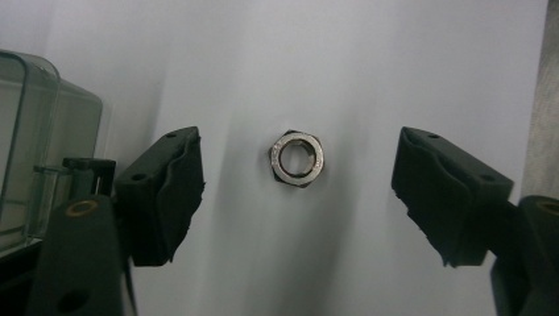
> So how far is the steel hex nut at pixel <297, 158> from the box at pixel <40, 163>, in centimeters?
About 8.6 centimeters.
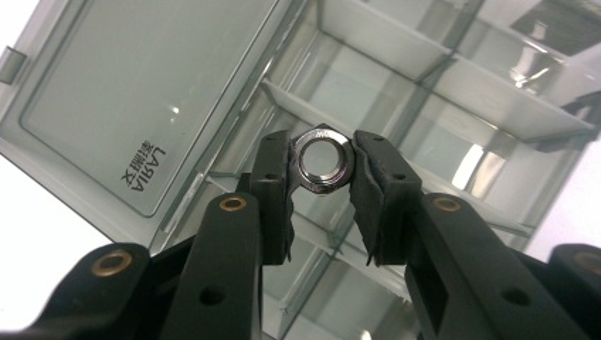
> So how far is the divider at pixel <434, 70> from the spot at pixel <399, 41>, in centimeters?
About 2.2 centimeters.
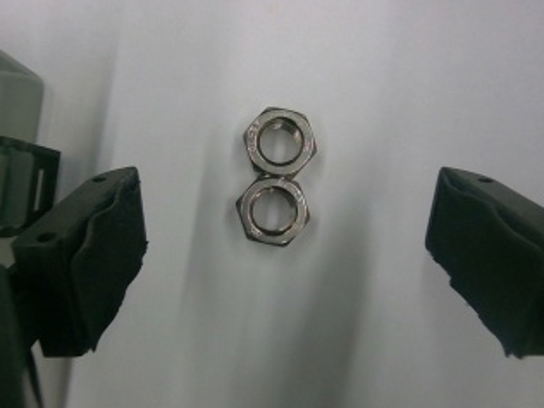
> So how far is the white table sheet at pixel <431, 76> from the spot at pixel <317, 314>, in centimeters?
About 9.0 centimeters.
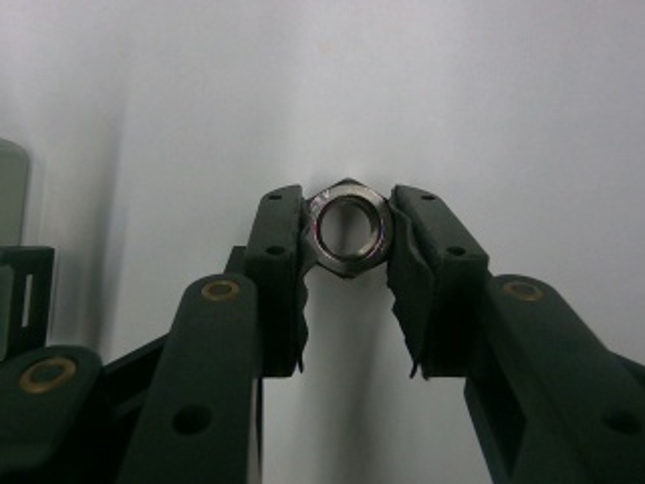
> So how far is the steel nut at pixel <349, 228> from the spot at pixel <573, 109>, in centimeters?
About 6.8 centimeters.
